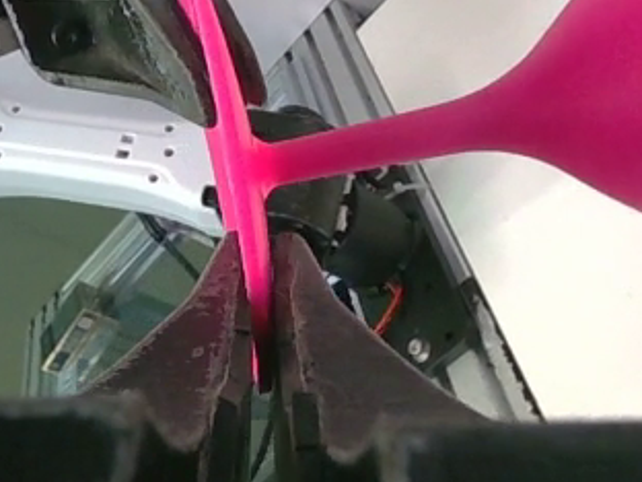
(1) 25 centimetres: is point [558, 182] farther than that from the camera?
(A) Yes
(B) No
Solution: (A) Yes
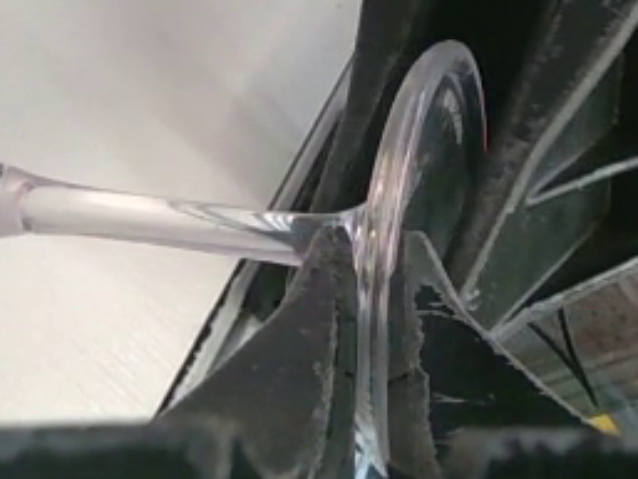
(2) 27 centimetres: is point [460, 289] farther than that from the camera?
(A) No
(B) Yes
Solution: (A) No
